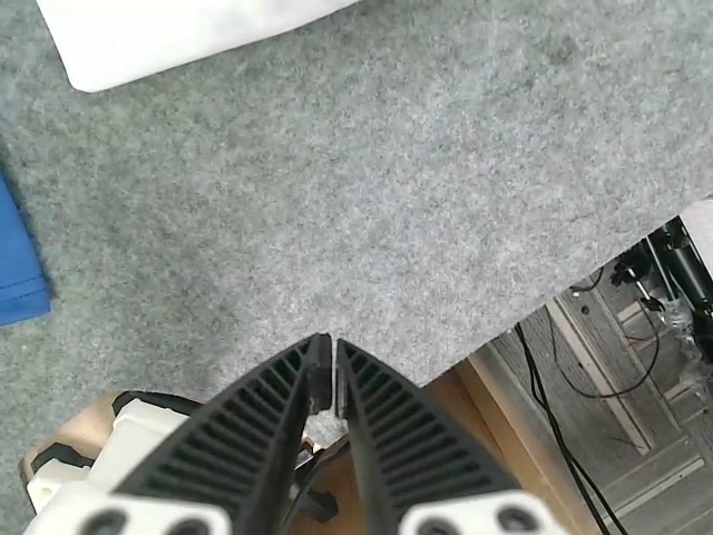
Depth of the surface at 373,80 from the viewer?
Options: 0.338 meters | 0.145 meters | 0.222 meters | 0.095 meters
0.222 meters
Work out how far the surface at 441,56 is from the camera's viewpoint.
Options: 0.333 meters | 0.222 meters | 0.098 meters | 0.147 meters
0.222 meters
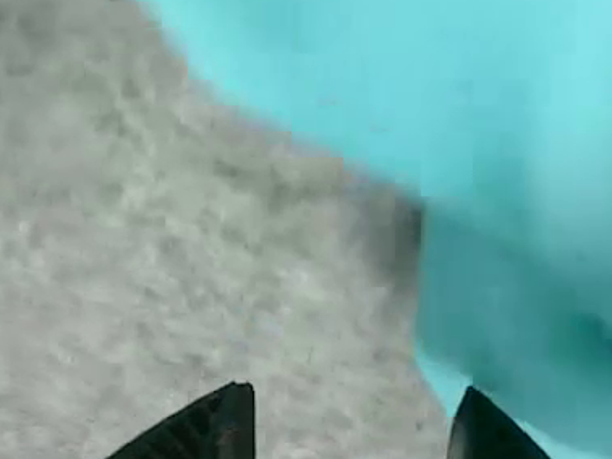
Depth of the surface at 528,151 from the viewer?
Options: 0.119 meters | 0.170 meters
0.119 meters
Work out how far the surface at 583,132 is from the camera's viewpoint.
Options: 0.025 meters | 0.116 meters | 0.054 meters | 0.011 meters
0.116 meters
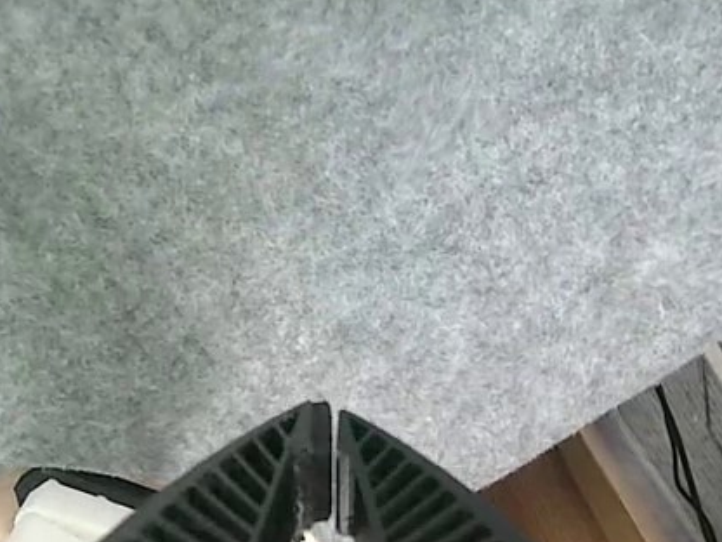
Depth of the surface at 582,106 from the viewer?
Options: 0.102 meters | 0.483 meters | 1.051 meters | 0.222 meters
0.222 meters
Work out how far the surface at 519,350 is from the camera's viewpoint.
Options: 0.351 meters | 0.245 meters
0.245 meters
